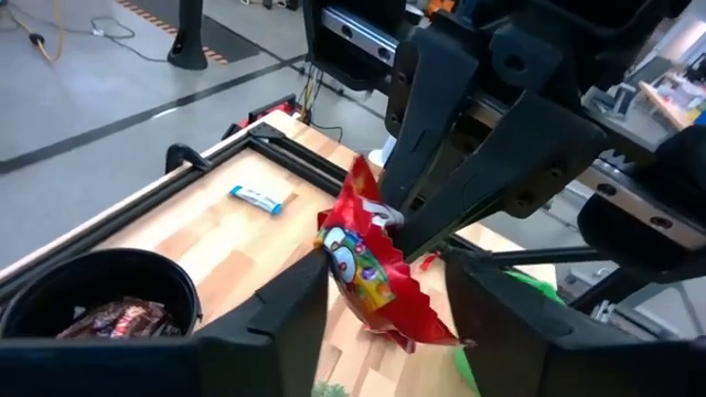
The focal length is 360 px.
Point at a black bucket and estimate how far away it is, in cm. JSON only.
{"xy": [105, 275], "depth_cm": 37.3}
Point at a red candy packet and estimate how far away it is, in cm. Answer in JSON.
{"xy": [370, 270], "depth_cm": 9.7}
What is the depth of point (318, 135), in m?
0.863
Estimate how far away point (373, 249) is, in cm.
10.0
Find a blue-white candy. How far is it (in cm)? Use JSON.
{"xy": [256, 197], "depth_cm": 63.0}
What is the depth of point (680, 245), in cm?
13.3
